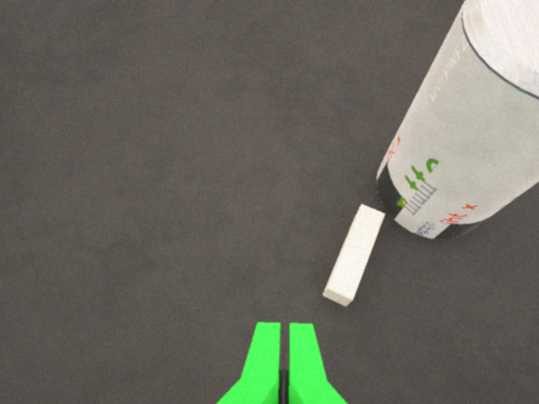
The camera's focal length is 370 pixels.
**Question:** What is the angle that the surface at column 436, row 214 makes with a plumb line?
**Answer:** 0°

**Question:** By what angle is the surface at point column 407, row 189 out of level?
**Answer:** 90°

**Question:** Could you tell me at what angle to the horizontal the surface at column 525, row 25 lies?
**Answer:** 0°

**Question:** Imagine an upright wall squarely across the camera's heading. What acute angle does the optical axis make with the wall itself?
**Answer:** 25°

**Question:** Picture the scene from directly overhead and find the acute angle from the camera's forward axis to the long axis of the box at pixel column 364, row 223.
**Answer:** 27°

